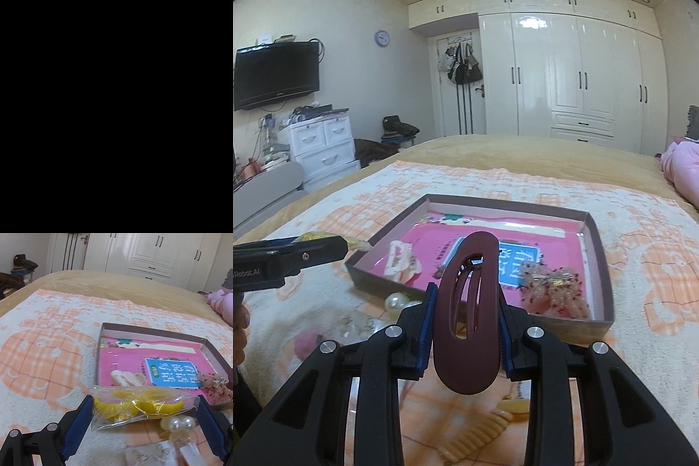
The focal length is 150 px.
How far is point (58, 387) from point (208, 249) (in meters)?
3.203

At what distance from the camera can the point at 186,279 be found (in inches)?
93.86

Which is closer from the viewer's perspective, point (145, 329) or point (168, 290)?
point (145, 329)

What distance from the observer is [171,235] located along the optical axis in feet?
6.274

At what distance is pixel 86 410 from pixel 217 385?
25.1cm

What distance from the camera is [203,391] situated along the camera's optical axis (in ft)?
0.823

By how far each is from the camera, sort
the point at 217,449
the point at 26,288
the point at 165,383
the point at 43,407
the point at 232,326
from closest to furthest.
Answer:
the point at 217,449 → the point at 43,407 → the point at 165,383 → the point at 26,288 → the point at 232,326

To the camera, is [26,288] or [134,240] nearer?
[26,288]

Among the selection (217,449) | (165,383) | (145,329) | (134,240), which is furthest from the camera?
(134,240)

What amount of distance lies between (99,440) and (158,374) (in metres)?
0.170

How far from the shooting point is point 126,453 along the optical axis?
0.462 ft

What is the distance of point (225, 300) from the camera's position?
0.779 meters

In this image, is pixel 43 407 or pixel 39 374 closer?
pixel 43 407

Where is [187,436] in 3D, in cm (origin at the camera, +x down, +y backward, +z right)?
(11.6, -15.5, 9.1)

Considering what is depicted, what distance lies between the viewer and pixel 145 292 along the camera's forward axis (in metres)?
0.902

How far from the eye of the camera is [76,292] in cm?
65.6

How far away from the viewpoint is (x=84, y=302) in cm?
53.7

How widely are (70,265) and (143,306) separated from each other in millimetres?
2846

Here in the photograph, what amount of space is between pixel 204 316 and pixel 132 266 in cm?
202.4

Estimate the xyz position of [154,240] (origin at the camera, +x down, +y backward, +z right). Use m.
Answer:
(-1.919, -2.003, 0.544)

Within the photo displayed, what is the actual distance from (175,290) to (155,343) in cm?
120.2

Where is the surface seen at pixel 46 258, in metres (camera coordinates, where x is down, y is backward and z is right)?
(-1.983, -2.522, -1.613)

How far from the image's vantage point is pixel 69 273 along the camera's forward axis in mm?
1188
